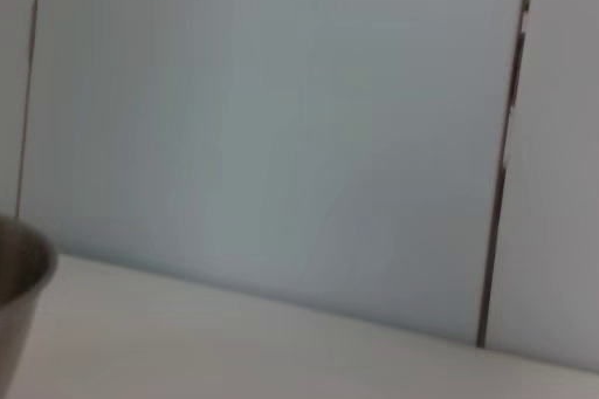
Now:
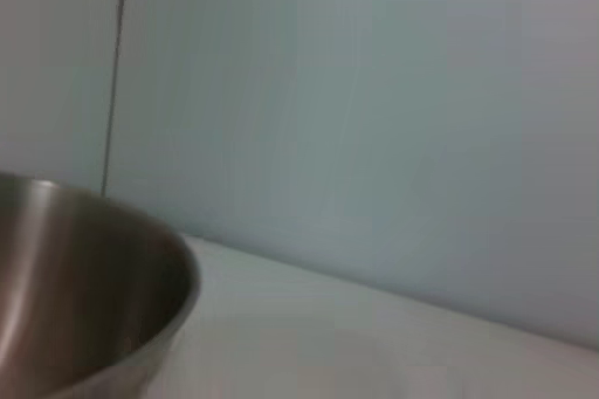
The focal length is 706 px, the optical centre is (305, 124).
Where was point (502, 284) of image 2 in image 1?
[385, 289]
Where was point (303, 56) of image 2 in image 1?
[202, 84]
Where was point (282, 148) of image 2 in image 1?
[184, 170]
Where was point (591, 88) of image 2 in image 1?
[452, 107]
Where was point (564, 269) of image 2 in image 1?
[437, 271]
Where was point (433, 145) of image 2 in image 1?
[320, 163]
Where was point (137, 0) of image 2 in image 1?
[44, 34]
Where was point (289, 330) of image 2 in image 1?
[184, 338]
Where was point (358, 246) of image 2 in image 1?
[256, 260]
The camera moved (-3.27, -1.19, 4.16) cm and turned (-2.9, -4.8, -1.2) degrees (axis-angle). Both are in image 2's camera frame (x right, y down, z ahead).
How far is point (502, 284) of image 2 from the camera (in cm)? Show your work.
Match in image 1: (385, 289)
Lens distortion: small
Corrected for the turn = (385, 289) rotated by (2.9, 4.8, 1.2) degrees = (441, 256)
Shift in x = 441 - 502 = -61 px
Pixels from centre = 441 - 305 = 136 px
Depth = (focal length · move right - pixels from centre · move ahead) / shift = (706 · (-3.27) - 136 · 4.16) / (-61) = (-2308.62 - 565.76) / (-61) = -2874.38 / (-61) = 47.1 cm
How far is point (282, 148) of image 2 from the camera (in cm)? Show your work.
Match in image 1: (184, 170)
Lens distortion: small
Corrected for the turn = (184, 170) rotated by (2.9, 4.8, 1.2) degrees = (244, 132)
Shift in x = 244 - 282 = -38 px
Pixels from centre = 244 - 305 = -61 px
Depth = (focal length · move right - pixels from centre · move ahead) / shift = (706 · (-3.27) - (-61) · 4.16) / (-38) = (-2308.62 - (-253.76)) / (-38) = -2054.86 / (-38) = 54.1 cm
